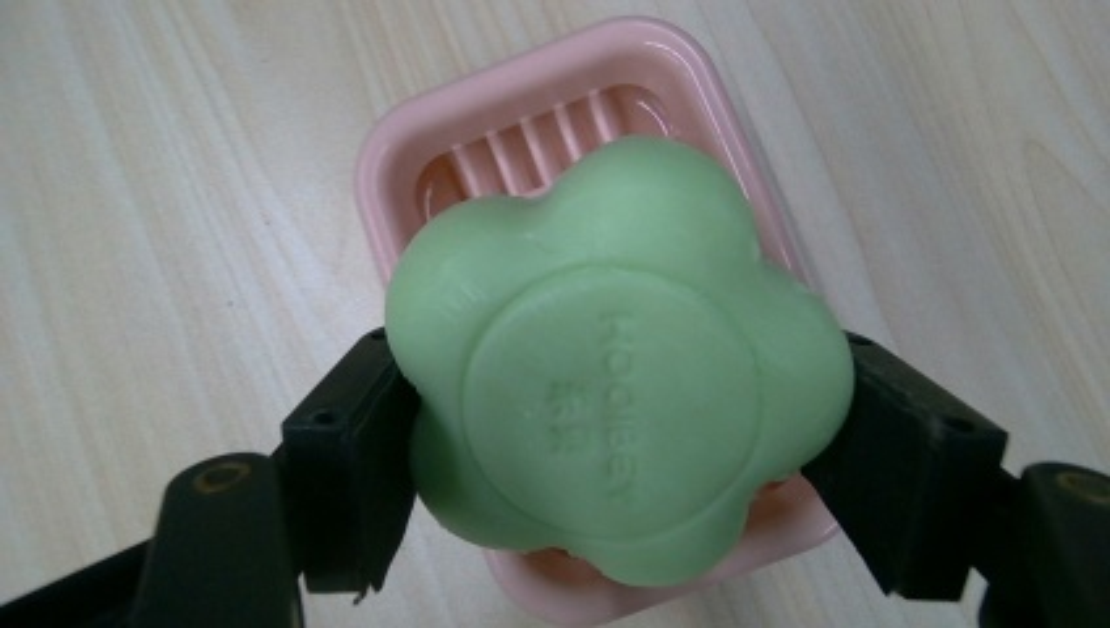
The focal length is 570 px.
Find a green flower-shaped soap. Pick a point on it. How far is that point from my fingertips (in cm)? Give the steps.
Where the fingertips would meet: at (599, 346), depth ≈ 11.2 cm
Green flower-shaped soap: at (626, 362), depth ≈ 6.8 cm
Forward = object depth - fingertip depth = 6.8 - 11.2 = -4.4 cm
Right of the fingertips ≈ 0.0 cm
Down from the fingertips ≈ -0.1 cm
Total distance = √(forward² + right² + down²) = √((-4.4)² + 0.0² + (-0.1)²) = 4.4 cm
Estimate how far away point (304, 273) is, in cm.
16.1
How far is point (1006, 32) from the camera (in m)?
0.148
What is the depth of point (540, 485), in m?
0.072
